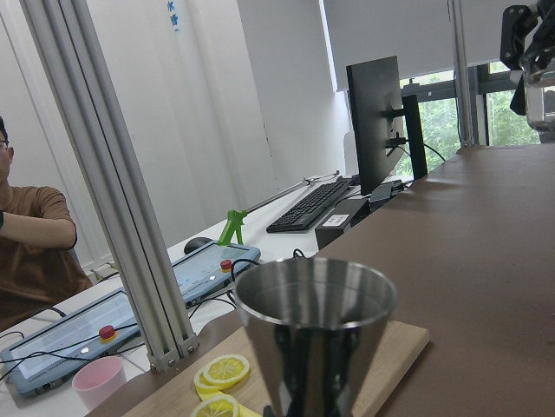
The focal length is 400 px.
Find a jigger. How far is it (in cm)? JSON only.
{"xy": [315, 313], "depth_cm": 18.2}
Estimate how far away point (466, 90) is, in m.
1.287
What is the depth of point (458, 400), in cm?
41.0
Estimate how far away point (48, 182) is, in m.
2.208
